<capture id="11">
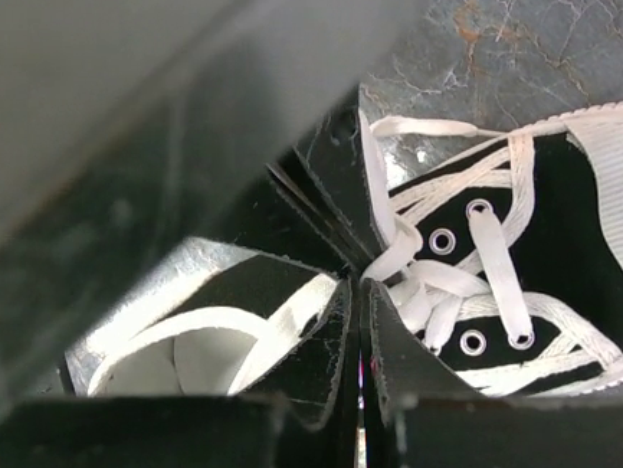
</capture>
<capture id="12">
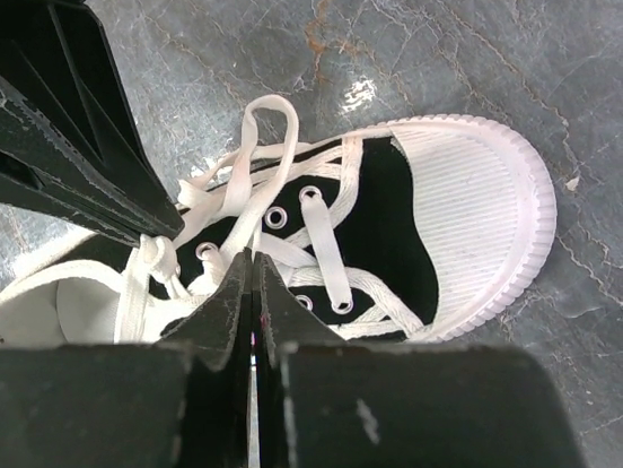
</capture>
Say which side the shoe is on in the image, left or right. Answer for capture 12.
right
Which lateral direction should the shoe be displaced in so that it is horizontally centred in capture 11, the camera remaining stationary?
left
